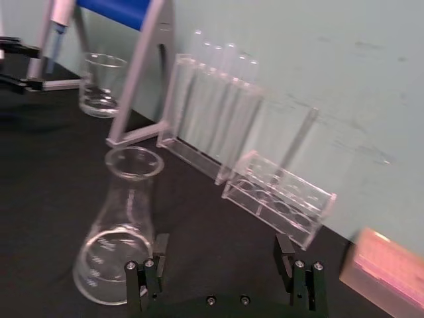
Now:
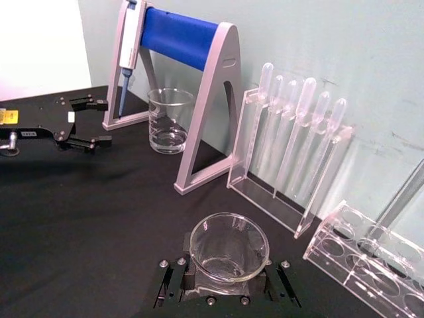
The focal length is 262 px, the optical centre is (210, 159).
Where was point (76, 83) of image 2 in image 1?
out of view
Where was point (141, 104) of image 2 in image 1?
[69, 73]
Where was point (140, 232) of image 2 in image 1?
[73, 175]
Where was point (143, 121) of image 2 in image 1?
[73, 88]
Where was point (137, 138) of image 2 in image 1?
[66, 102]
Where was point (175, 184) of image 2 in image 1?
[108, 139]
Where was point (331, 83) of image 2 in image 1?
[247, 54]
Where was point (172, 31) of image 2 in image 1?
out of view
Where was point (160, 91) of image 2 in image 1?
[93, 55]
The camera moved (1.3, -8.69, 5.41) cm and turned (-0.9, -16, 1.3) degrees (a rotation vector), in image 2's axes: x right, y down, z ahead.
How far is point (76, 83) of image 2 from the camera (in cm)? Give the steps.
Same point in image 1: out of view, so can't triangulate
Estimated depth ~ 103.3 cm
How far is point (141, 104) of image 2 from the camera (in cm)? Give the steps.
Same point in image 1: (69, 73)
Lens distortion: small
With the camera's turn undone = (69, 73) rotated by (0.9, 16, -1.3) degrees = (151, 79)
Disparity in y = 79 - 104 = -25 px
Pixels from centre = 79 - 159 = -80 px
Depth = (focal length * move down - pixels from centre * move ahead) / disparity = (262 * (-8.69) - (-80) * 5.41) / (-25) = (-2276.78 - (-432.8)) / (-25) = -1843.98 / (-25) = 73.8 cm
